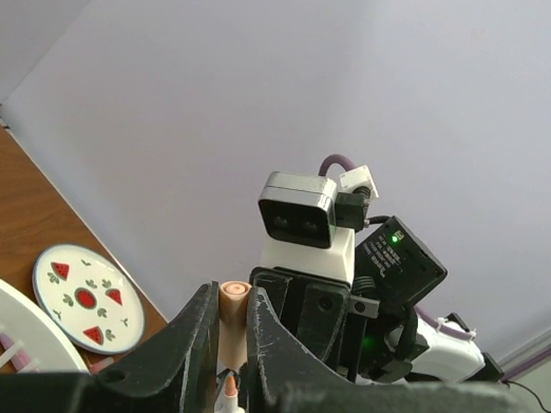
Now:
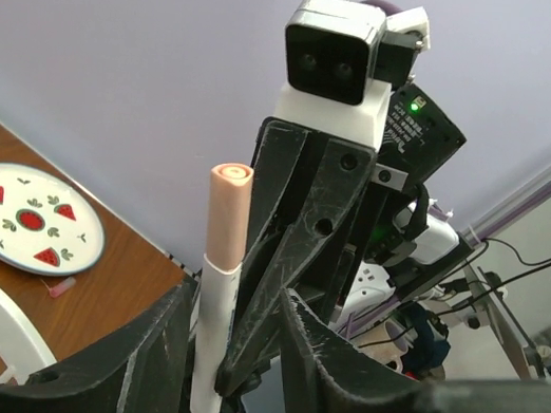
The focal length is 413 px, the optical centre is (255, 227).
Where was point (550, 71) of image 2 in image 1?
out of view
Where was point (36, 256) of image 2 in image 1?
[85, 331]
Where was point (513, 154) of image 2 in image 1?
[531, 302]
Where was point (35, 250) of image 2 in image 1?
[85, 326]
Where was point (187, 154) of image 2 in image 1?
[229, 261]
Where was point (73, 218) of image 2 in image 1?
[120, 302]
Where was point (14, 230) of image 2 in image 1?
[71, 305]
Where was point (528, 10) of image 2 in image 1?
[539, 180]
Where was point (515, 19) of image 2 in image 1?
[529, 186]
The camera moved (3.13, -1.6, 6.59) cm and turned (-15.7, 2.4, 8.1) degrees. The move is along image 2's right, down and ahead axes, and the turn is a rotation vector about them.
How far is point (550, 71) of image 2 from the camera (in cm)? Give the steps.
Same point in image 1: out of view, so can't triangulate
Depth: about 61.4 cm
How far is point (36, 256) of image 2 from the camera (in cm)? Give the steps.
Same point in image 1: (85, 331)
Lens distortion: small
With the camera's turn undone = (85, 331) rotated by (15.7, -2.4, -8.1) degrees = (80, 240)
Parallax in x = 80 - 36 = 44 px
Pixels from centre = 80 - 255 = -175 px
Depth = (focal length * move right - pixels from centre * move ahead) / parallax = (413 * 3.13 - (-175) * 6.59) / 44 = (1292.69 - (-1153.25)) / 44 = 2445.94 / 44 = 55.6 cm
